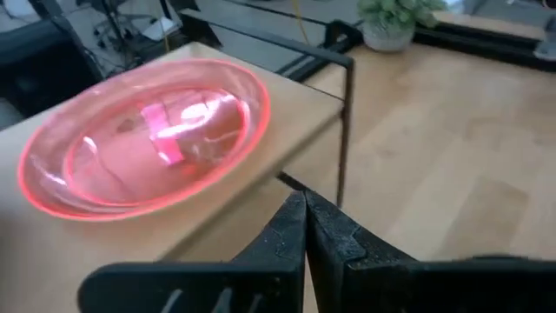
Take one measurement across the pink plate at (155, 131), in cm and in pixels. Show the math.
Physical size ~ 15.2 cm
Opposite edges: (21, 187), (267, 93)
Apparent size = sqrt((267 - 21)**2 + (187 - 93)**2) = 263 px
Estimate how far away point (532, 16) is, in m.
0.578
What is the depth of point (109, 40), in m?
2.649
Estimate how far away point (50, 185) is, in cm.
15.6
